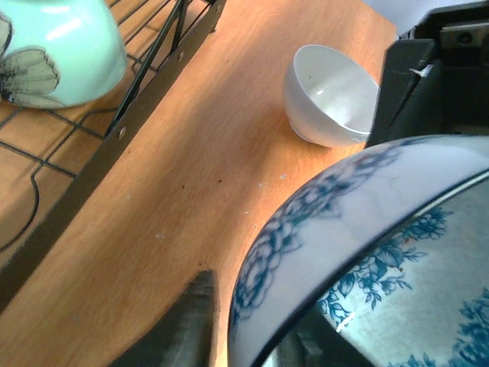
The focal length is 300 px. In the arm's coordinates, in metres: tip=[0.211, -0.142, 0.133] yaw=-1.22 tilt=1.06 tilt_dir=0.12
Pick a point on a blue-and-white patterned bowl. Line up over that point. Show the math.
Blue-and-white patterned bowl: at (411, 303)
Spot straight below the gripper: (244, 287)
Error right in the picture ≈ 0.074 m
Error up in the picture ≈ 0.001 m
Picture right, in the arm's axes = (cos(yaw), sin(yaw)) = (cos(-1.22), sin(-1.22)) = (0.344, -0.939)
Picture up, in the arm's axes = (-sin(yaw), cos(yaw)) = (0.939, 0.344)
Move = error right * picture right + error up * picture up = 0.074 * (0.344, -0.939) + 0.001 * (0.939, 0.344) = (0.026, -0.069) m
New position = tip + move = (0.211, -0.142) + (0.026, -0.069) = (0.237, -0.211) m
Distance to move = sqrt(0.026^2 + (-0.069)^2) = 0.074 m
Lined up already (within 0.02 m)? 0.074 >= 0.02, so no
